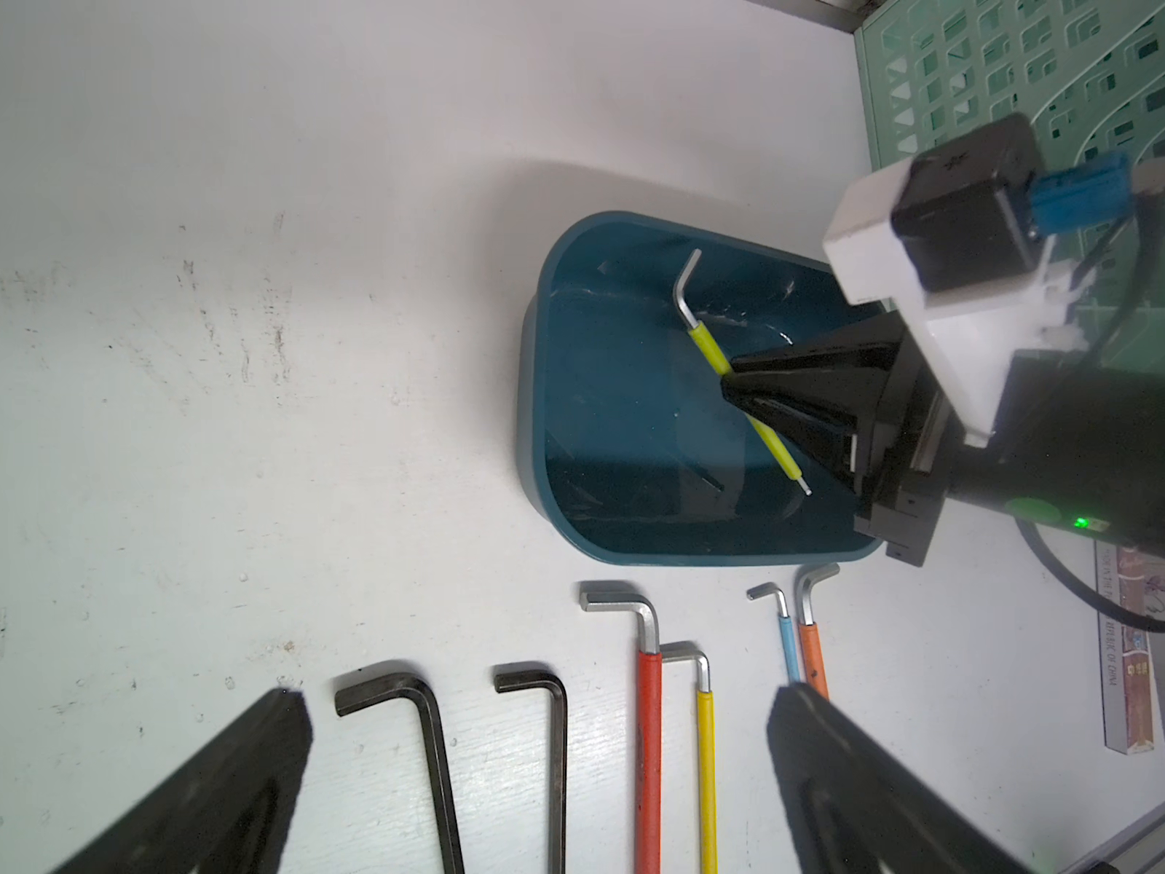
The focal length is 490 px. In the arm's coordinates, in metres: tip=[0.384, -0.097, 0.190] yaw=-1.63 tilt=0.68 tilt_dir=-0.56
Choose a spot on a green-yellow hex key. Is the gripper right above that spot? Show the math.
Green-yellow hex key: pixel (698, 329)
Spot straight below the gripper: (422, 570)
Error right in the image: about 0.141 m
Error up in the image: about 0.123 m
Image right, in the arm's axes = (cos(yaw), sin(yaw)) = (cos(-1.63), sin(-1.63)) = (-0.059, -0.998)
Image up, in the arm's axes = (-sin(yaw), cos(yaw)) = (0.998, -0.059)
Move = error right * image right + error up * image up = 0.141 * (-0.059, -0.998) + 0.123 * (0.998, -0.059) = (0.114, -0.148) m
Target = tip + move = (0.384, -0.097) + (0.114, -0.148) = (0.498, -0.245) m
Distance to move = sqrt(0.114^2 + (-0.148)^2) = 0.187 m
Lined up (within 0.02 m)? 0.187 >= 0.02, so no
